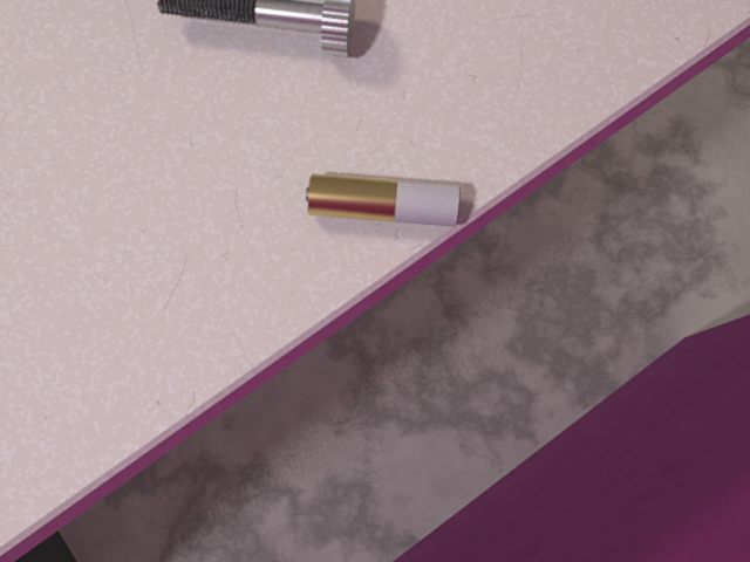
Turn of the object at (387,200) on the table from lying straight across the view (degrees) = 5
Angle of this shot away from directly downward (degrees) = 13
